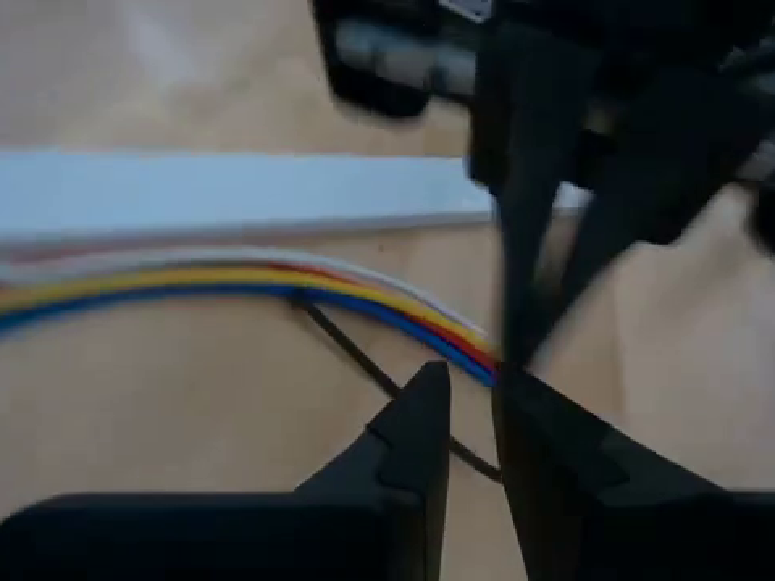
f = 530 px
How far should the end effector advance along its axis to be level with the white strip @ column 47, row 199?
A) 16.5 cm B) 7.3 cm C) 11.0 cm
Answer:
C) 11.0 cm
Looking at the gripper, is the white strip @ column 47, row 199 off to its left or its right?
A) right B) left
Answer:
B) left
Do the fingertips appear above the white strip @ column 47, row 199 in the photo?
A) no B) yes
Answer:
A) no
